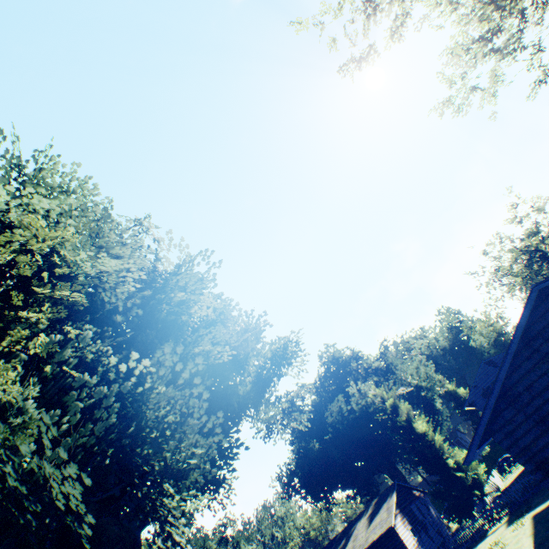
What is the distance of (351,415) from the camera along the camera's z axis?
129 feet

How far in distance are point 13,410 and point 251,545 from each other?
204 ft

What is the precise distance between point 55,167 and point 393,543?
1600 inches

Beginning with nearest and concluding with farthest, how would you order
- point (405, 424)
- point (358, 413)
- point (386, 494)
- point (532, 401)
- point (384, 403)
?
1. point (532, 401)
2. point (386, 494)
3. point (405, 424)
4. point (384, 403)
5. point (358, 413)

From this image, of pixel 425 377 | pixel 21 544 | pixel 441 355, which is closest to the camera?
pixel 21 544

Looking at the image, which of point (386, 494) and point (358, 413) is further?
point (358, 413)

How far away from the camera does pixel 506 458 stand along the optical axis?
42312 mm

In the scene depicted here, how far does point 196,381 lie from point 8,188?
14.2 m

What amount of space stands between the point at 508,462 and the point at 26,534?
55565 mm

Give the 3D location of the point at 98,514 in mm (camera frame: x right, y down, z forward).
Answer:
(-9568, 13013, 14898)

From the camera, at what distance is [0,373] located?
6176 mm

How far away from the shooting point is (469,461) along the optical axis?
9477 millimetres

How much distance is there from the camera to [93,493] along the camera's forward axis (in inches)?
888

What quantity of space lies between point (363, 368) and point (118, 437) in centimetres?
4548

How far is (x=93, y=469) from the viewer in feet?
40.3

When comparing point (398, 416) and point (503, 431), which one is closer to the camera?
point (503, 431)

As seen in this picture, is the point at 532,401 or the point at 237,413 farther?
the point at 237,413

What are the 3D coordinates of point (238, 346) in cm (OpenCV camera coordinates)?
(-403, 811, 3108)

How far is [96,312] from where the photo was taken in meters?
19.5

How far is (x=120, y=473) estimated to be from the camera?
15.2 meters

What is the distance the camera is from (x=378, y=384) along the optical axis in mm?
46188

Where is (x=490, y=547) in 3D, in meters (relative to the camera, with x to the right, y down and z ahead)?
(15.93, 20.17, 20.27)

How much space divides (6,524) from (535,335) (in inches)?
882
